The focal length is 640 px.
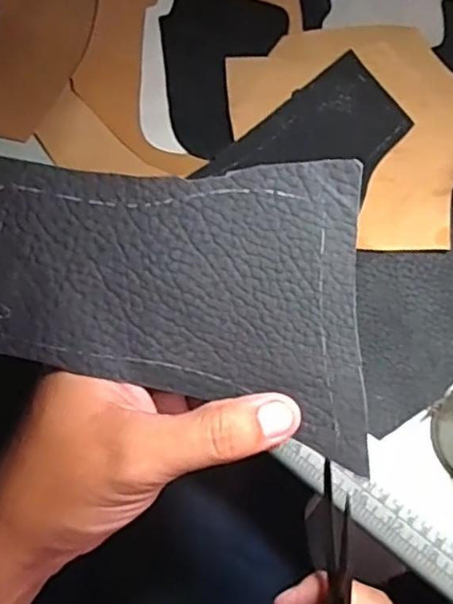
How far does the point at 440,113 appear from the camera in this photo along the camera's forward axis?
455 millimetres

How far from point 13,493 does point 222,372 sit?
3.68 inches

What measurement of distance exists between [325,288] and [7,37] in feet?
1.220

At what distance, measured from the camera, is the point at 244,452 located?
9.80 inches

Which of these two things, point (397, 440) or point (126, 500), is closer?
point (126, 500)

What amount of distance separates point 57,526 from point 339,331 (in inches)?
5.33

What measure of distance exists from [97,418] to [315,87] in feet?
1.039

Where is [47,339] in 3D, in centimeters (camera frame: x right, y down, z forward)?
(-7.0, 1.5, 25.6)

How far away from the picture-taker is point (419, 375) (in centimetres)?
40.3

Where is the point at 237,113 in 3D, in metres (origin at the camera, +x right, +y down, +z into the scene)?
(0.009, -0.137, 0.464)

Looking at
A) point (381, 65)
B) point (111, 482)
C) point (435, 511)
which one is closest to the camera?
point (111, 482)

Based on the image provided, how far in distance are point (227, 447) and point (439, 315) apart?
227 millimetres

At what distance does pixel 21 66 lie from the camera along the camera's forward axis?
489mm

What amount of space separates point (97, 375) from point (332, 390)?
3.78 inches

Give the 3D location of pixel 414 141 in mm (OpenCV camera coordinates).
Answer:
(135, -115, 452)

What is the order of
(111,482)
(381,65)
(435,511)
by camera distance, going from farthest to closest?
(381,65), (435,511), (111,482)

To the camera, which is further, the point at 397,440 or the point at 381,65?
the point at 381,65

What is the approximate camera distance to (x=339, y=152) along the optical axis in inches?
17.82

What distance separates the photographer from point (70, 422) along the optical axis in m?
0.251

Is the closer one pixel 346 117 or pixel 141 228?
pixel 141 228

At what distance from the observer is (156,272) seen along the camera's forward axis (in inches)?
10.17

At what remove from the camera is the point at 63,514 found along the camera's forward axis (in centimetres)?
25.2

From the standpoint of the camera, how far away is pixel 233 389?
0.269 m
